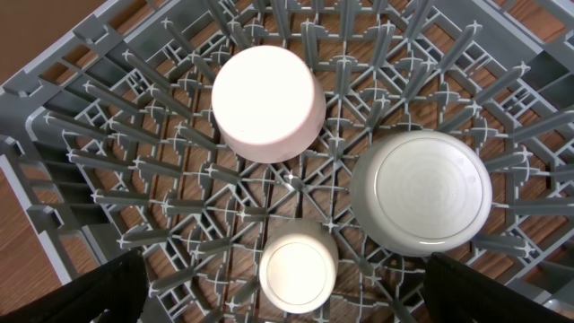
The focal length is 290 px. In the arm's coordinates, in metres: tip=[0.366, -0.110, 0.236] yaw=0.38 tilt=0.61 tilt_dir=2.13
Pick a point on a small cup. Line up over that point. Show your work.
Small cup: at (300, 258)
Going straight down, the gripper lands at: (305, 235)
Error right in the image ≈ -0.004 m
Error up in the image ≈ -0.018 m
Image right, in the arm's axes = (cos(yaw), sin(yaw)) = (cos(0.38), sin(0.38)) = (0.929, 0.371)
Image up, in the arm's axes = (-sin(yaw), cos(yaw)) = (-0.371, 0.929)
Move = error right · image right + error up · image up = -0.004 · (0.929, 0.371) + (-0.018) · (-0.371, 0.929) = (0.003, -0.018) m
New position = tip + move = (0.366, -0.110) + (0.003, -0.018) = (0.369, -0.128) m
Length of the move = √(0.003² + (-0.018)²) = 0.018 m
Lined up before moving (within 0.02 m)? 0.018 < 0.02, so yes
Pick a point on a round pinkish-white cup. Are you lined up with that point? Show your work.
Round pinkish-white cup: at (267, 98)
Going straight down, the gripper lands at: (305, 235)
Error right in the image ≈ -0.036 m
Error up in the image ≈ 0.120 m
Image right, in the arm's axes = (cos(yaw), sin(yaw)) = (cos(0.38), sin(0.38)) = (0.929, 0.371)
Image up, in the arm's axes = (-sin(yaw), cos(yaw)) = (-0.371, 0.929)
Move = error right · image right + error up · image up = -0.036 · (0.929, 0.371) + 0.120 · (-0.371, 0.929) = (-0.078, 0.098) m
New position = tip + move = (0.366, -0.110) + (-0.078, 0.098) = (0.288, -0.012) m
Length of the move = √((-0.078)² + 0.098²) = 0.125 m
Lined up (within 0.02 m)? 0.125 ≥ 0.02, so no
